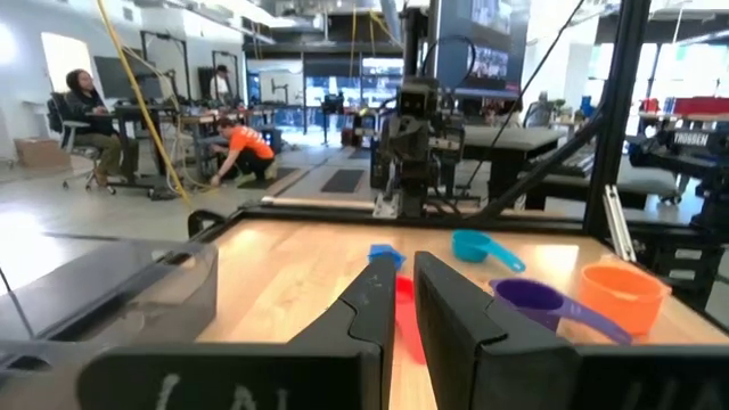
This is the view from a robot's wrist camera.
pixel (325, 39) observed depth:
218 inches
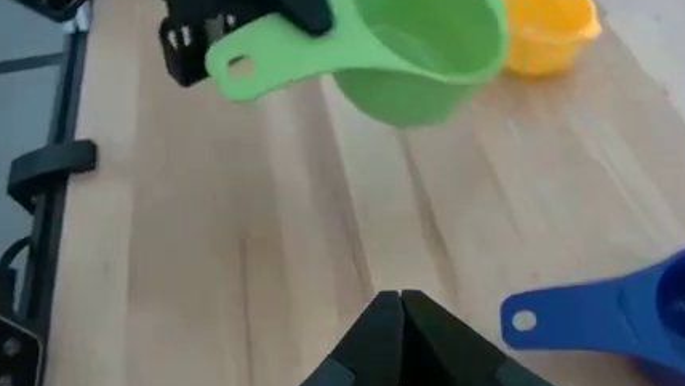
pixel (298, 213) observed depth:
12 inches
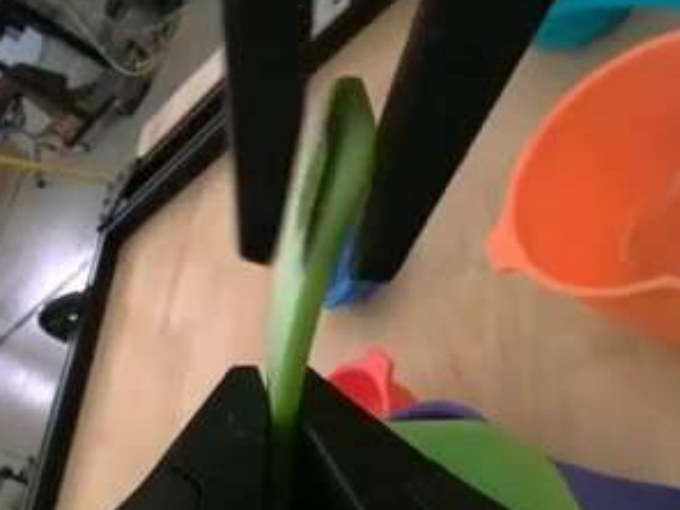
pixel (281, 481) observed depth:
4 inches
